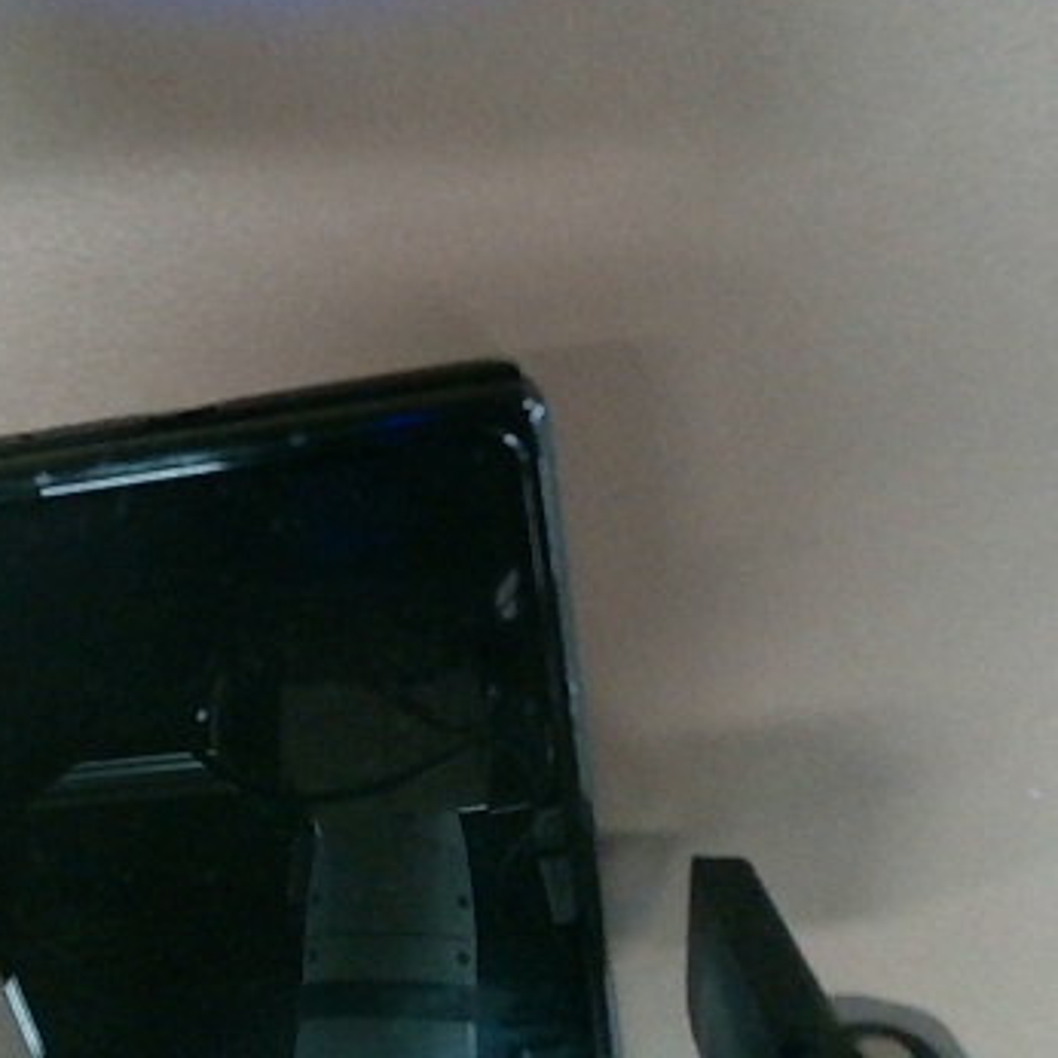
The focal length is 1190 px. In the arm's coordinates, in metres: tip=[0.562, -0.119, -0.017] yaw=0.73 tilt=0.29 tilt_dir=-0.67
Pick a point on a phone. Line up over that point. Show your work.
Phone: at (240, 634)
Going straight down, the gripper lands at: (351, 881)
Error right in the image ≈ -0.009 m
Error up in the image ≈ 0.054 m
Image right, in the arm's axes = (cos(yaw), sin(yaw)) = (cos(0.73), sin(0.73)) = (0.745, 0.667)
Image up, in the arm's axes = (-sin(yaw), cos(yaw)) = (-0.667, 0.745)
Move = error right × image right + error up × image up = -0.009 × (0.745, 0.667) + 0.054 × (-0.667, 0.745) = (-0.043, 0.034) m
Goal = tip + move = (0.562, -0.119) + (-0.043, 0.034) = (0.519, -0.085) m
Distance to move = √((-0.043)² + 0.034²) = 0.055 m
Lined up before moving (within 0.02 m)? 0.055 ≥ 0.02, so no
